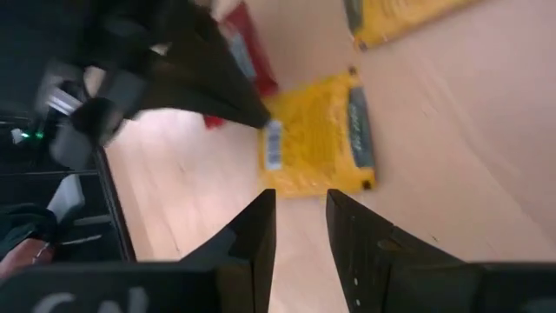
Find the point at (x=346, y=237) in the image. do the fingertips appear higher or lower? In the image, the fingertips appear higher than the point at (x=346, y=237).
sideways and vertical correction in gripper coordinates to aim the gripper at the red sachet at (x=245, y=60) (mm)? Shift 31 mm to the left and 50 mm up.
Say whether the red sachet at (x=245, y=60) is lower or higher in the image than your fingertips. In the image, the red sachet at (x=245, y=60) appears higher than the fingertips.
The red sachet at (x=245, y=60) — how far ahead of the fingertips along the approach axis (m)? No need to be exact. 0.10 m along the approach axis.
